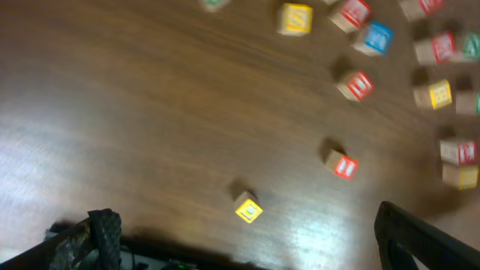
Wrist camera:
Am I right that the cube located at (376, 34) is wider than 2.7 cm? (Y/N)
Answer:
Y.
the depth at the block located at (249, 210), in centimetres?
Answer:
36.4 cm.
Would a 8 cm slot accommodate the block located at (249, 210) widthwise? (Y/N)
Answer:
Y.
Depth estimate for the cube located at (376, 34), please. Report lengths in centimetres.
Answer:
32.4 cm.
